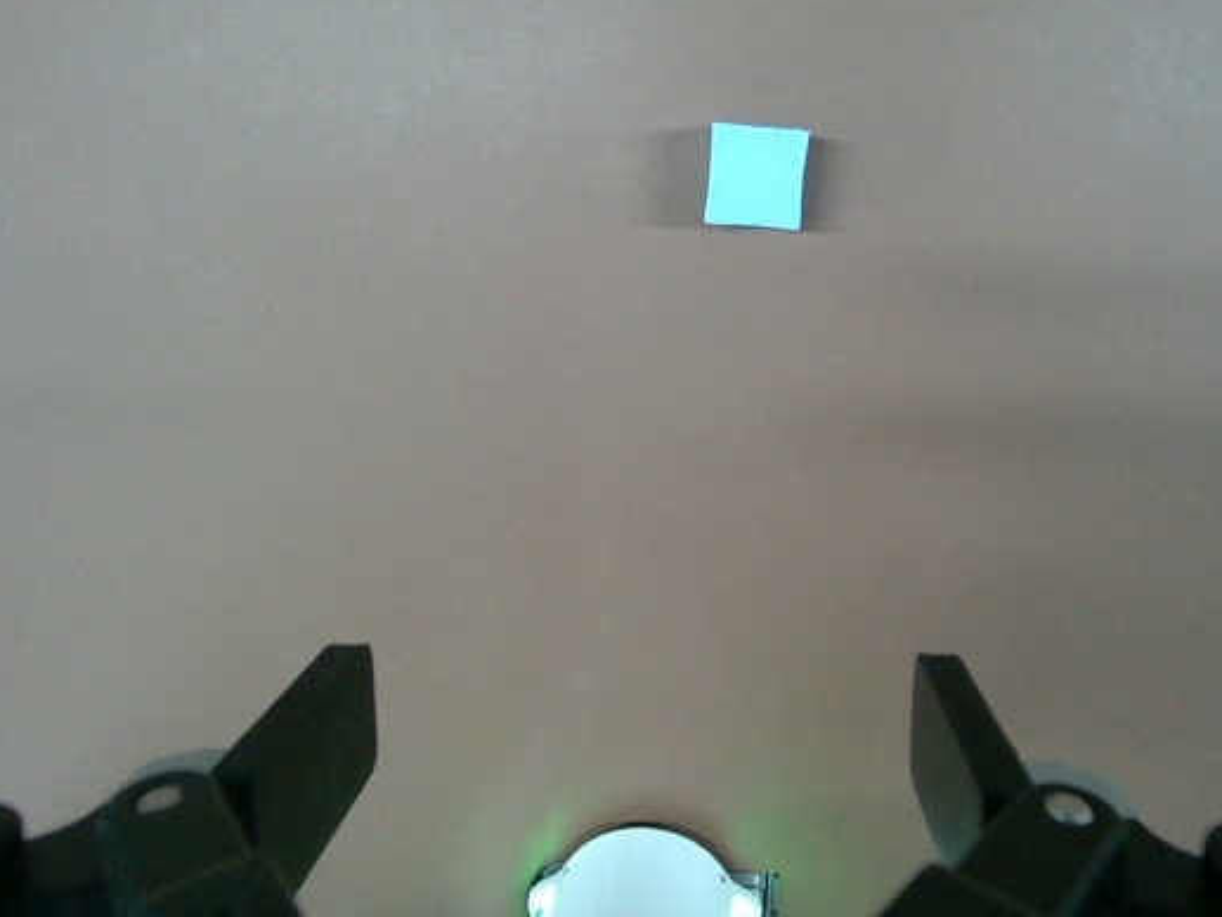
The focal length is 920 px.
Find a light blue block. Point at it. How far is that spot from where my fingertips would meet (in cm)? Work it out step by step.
Where the fingertips would meet: at (644, 706), depth ≈ 16.4 cm
Light blue block: at (755, 190), depth ≈ 55.1 cm
Forward = object depth − fingertip depth = 55.1 − 16.4 = 38.7 cm
Right of the fingertips ≈ 4.2 cm
Down from the fingertips ≈ -16.4 cm
Total distance = √(forward² + right² + down²) = √(38.7² + 4.2² + (-16.4)²) = 42.2 cm
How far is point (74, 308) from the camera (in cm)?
64.7
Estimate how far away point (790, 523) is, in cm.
66.2
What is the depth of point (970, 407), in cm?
63.9
